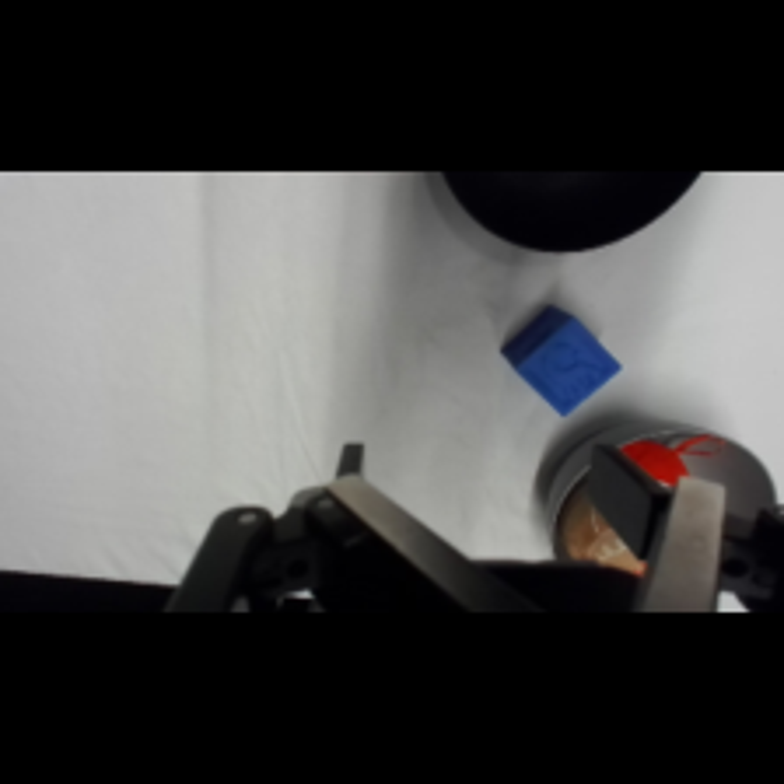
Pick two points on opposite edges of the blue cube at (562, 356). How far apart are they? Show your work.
Physical span ~ 5.1 cm
Edge pixels: (533, 386), (585, 334)
Span in the image = sqrt((585 - 533)**2 + (386 - 334)**2) = 74 px
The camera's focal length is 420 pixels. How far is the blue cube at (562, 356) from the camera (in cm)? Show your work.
Distance from the camera = focal length * physical span / span in the image = 420 * 5.1 / 74 = 28.9 cm
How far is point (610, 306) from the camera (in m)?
0.34
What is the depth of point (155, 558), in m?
0.44
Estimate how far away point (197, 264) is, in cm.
33.8
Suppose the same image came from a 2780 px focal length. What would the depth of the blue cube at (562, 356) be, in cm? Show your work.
Distance from the camera = focal length * physical span / span in the image = 2780 * 5.1 / 74 = 191.6 cm
